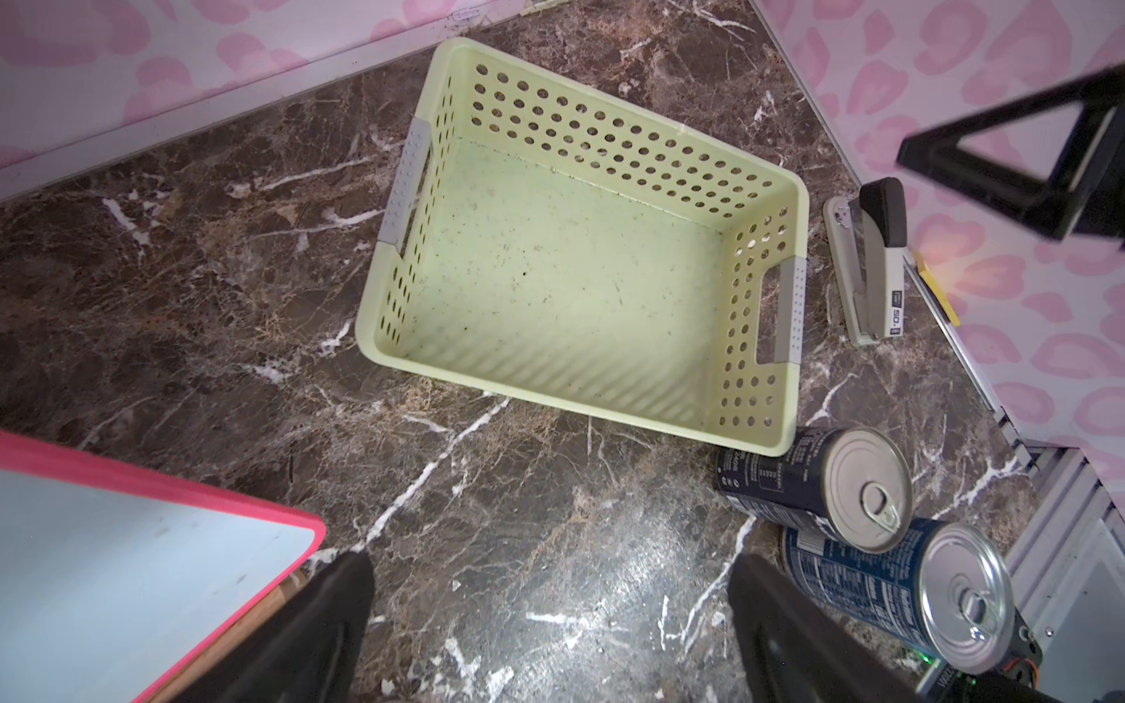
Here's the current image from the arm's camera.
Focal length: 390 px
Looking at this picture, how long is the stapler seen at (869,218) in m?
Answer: 0.142 m.
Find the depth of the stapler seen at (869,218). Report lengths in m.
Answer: 0.389 m.
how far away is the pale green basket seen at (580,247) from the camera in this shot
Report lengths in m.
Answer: 0.350 m.
